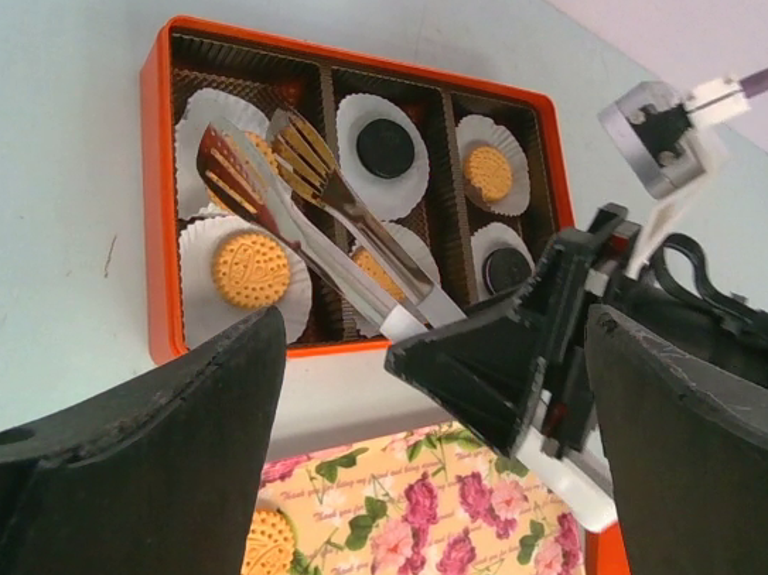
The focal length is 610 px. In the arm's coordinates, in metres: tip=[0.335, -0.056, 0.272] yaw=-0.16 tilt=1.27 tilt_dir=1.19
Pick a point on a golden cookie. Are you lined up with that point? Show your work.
Golden cookie: pixel (251, 271)
Spot straight below the gripper: (175, 389)
Error right in the image ≈ 0.032 m
Error up in the image ≈ 0.073 m
Image right, in the arm's axes = (cos(yaw), sin(yaw)) = (cos(-0.16), sin(-0.16)) = (0.987, -0.159)
Image up, in the arm's axes = (-sin(yaw), cos(yaw)) = (0.159, 0.987)
Move = error right · image right + error up · image up = 0.032 · (0.987, -0.159) + 0.073 · (0.159, 0.987) = (0.043, 0.067) m
New position = tip + move = (0.335, -0.056) + (0.043, 0.067) = (0.378, 0.011) m
Distance to move = √(0.043² + 0.067²) = 0.080 m
Lined up (within 0.02 m)? 0.080 ≥ 0.02, so no
